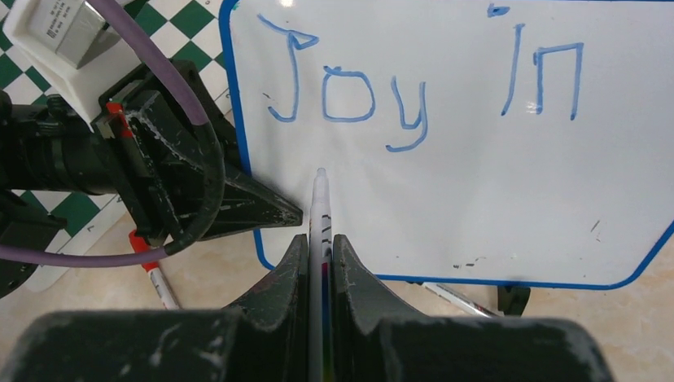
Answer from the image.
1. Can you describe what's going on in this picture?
A black gripper at the bottom holds a slim pale pen pointing towards a board with handwriting on it. Another black robotic gripper with a white housing and a thick cable reaches in from the left. A few pens lie around the board on a light surface, with a checkered pattern in the upper left.
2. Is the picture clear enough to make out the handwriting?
Yes, the image is bright and sharp enough to read the letters easily.
3. I need the actual distance from the white marker at (320, 208) to the whiteboard at (477, 183), not the on-screen one. Give it in millimeters. Just the number.
118
4. How far off is point (307, 176) from point (630, 212)? Give it in millimeters. Just the number.
216
5. I want the depth gap: how far behind point (216, 188) is point (307, 176)? Give it in millimeters. Just the number.
73
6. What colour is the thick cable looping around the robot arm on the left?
It is a dull purple, looking darker grey where it passes in front of the gripper.
7. Between the white marker at (320, 208) and the whiteboard at (477, 183), which is nearer the lens?
white marker
